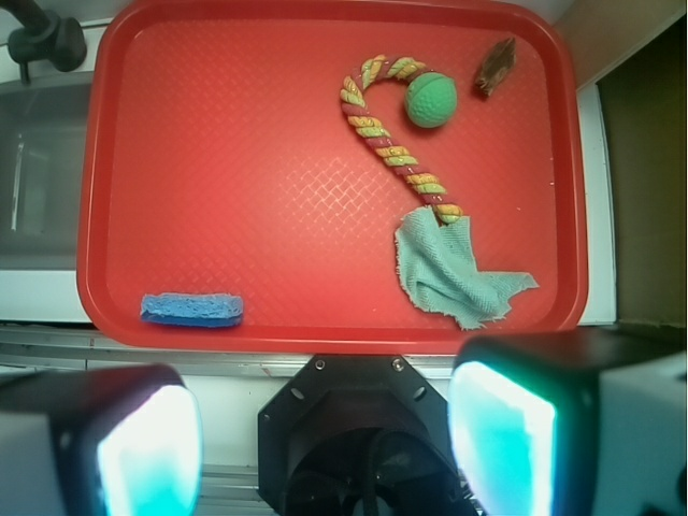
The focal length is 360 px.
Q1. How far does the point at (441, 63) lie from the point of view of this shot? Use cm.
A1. 30.5 centimeters.

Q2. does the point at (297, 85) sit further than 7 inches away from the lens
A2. Yes.

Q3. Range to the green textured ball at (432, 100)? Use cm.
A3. 26.6 centimeters.

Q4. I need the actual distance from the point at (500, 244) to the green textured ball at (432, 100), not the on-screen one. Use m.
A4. 0.130 meters.

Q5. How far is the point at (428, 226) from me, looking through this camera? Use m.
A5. 0.268 meters.

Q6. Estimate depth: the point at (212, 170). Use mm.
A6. 296 millimeters.

